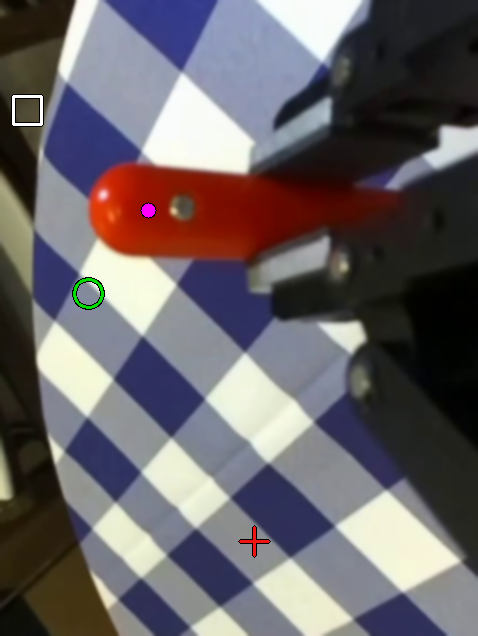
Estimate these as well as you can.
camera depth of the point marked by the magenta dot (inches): 6.0
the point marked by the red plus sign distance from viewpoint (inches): 16.6
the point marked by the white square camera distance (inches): 51.8
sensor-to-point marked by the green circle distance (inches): 15.8
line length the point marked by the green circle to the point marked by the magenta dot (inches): 10.0
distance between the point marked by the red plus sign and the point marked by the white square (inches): 41.8
